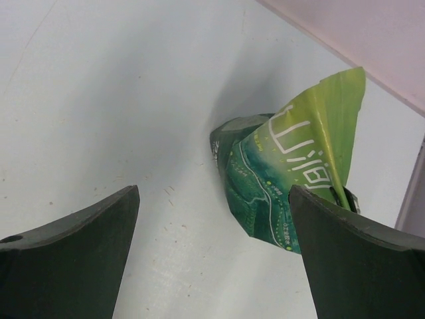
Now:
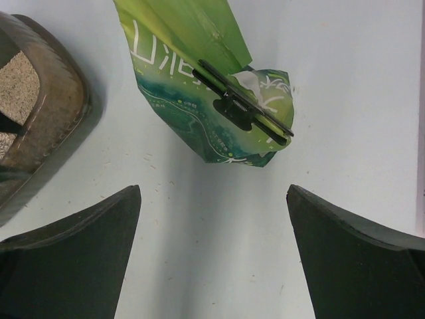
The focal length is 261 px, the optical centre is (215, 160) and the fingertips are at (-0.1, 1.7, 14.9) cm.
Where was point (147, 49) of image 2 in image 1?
[290, 142]
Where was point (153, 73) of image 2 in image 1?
[275, 158]
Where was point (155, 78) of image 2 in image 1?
[270, 161]
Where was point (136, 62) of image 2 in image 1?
[268, 141]
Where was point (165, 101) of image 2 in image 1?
[253, 174]
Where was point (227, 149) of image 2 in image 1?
[289, 243]
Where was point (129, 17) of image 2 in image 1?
[307, 118]
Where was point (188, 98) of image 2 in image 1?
[280, 186]
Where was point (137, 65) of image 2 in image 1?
[264, 143]
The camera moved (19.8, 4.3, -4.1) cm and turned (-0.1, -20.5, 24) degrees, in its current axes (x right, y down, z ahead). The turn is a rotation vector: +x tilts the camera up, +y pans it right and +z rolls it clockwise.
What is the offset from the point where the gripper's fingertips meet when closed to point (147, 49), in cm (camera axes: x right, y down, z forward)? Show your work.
Same point in image 1: (290, 142)
Lens distortion: small
Without the rotation = (290, 142) rotated by (0.1, 20.5, -24) degrees = (387, 82)
Parallax in x = 387 − 147 = 240 px
Pixels from centre = 387 − 215 = 172 px
Depth = (focal length × move right − pixels from centre × move ahead) / parallax = (261 × 19.8 − 172 × (-4.1)) / 240 = (5167.8 − (-705.2)) / 240 = 5873 / 240 = 24.5 cm
Right of the camera ≈ -6.4 cm
Down from the camera ≈ -10.6 cm
Offset = (right, down, depth) − fingertips = (-6.4, -10.6, 24.5) − (-0.1, 1.7, 14.9) = (-6.3, -12.3, 9.6) cm
Would the fingertips close on that exact spot? no
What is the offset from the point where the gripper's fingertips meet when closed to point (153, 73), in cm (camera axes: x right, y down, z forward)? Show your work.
Same point in image 1: (275, 158)
Lens distortion: small
Without the rotation = (275, 158) rotated by (0.1, 20.5, -24) degrees = (377, 107)
Parallax in x = 377 − 153 = 224 px
Pixels from centre = 377 − 215 = 162 px
Depth = (focal length × move right − pixels from centre × move ahead) / parallax = (261 × 19.8 − 162 × (-4.1)) / 224 = (5167.8 − (-664.2)) / 224 = 5832 / 224 = 26.0 cm
Right of the camera = (x − centre x) × depth / focal length = (153 − 215) × 26.0 / 261 = -6.2 cm
Down from the camera = (y − centre y) × depth / focal length = (73 − 160) × 26.0 / 261 = -8.7 cm
Offset = (right, down, depth) − fingertips = (-6.2, -8.7, 26.0) − (-0.1, 1.7, 14.9) = (-6.1, -10.4, 11.1) cm
Would the fingertips close on that exact spot? no
